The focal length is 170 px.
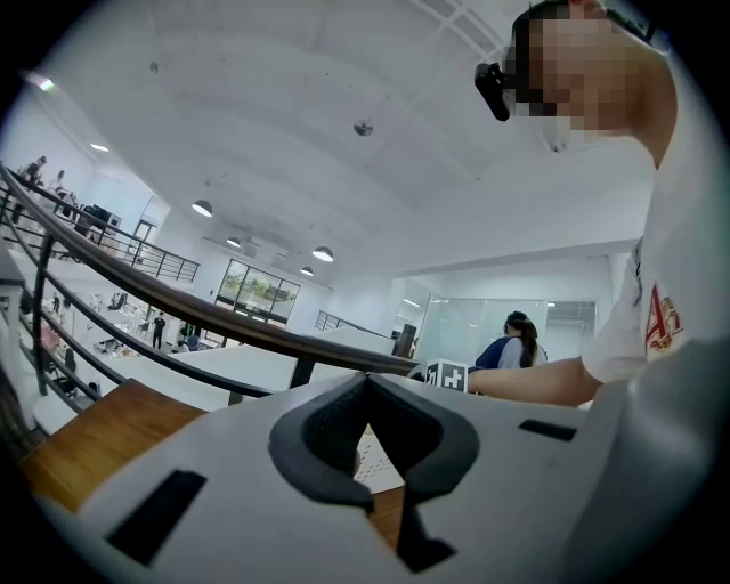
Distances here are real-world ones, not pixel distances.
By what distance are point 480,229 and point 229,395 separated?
3.515 meters

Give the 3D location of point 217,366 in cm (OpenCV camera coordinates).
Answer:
(-164.8, 83.5, 148.5)

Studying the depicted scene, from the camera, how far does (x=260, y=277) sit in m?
6.045

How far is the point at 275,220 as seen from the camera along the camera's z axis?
515.5 cm

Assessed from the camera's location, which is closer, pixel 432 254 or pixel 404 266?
pixel 432 254

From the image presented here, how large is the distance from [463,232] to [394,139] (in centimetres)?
170.9

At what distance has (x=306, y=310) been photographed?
6.560 meters

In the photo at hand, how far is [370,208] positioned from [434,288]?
2.478 m

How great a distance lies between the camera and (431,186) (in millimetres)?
2689

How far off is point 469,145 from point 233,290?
7861 millimetres

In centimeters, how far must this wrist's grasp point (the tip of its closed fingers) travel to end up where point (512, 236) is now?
216.2

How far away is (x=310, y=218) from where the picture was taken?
4.690 m

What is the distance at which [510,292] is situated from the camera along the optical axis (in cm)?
287.4

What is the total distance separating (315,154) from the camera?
264.5 cm

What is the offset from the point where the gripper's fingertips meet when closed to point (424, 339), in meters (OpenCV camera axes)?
(1.516, 1.172, 4.126)

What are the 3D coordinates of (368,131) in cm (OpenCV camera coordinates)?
(3.4, -162.2, 137.8)

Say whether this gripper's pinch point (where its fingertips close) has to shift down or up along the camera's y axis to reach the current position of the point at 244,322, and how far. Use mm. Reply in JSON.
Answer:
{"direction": "down", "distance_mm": 39}

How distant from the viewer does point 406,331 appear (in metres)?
2.552

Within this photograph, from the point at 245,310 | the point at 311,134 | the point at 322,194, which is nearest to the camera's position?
the point at 311,134

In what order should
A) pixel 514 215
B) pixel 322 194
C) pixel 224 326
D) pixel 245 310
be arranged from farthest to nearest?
pixel 245 310, pixel 322 194, pixel 514 215, pixel 224 326

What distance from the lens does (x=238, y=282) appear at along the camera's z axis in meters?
5.785

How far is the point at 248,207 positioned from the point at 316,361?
6.096m

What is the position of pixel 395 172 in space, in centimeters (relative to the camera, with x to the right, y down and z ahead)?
(52.1, -210.0, 267.2)

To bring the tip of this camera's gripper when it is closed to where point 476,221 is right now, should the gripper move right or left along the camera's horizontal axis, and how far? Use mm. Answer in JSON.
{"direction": "right", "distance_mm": 1447}

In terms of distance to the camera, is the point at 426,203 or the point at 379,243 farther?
the point at 379,243

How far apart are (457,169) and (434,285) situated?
2655 millimetres

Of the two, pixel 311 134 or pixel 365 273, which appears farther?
pixel 365 273
